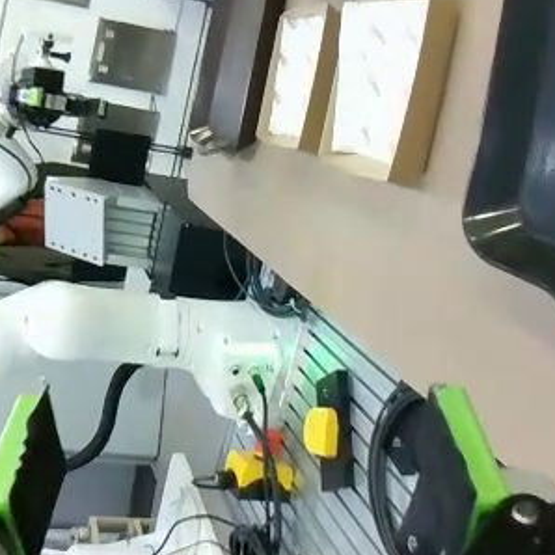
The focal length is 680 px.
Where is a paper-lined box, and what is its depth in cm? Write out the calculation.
Position in the image: (311, 28)
Endpoints: (287, 145), (315, 6)
Size in pixels = sqrt((315 - 287)^2 + (145 - 6)^2) = 142 px
Physical size: about 14.6 cm
Distance = focal length * physical size / size in pixels = 680 * 14.6 / 142 = 69.9 cm
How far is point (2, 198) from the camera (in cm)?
104.3
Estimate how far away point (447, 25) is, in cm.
45.6
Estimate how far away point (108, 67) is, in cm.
420.2
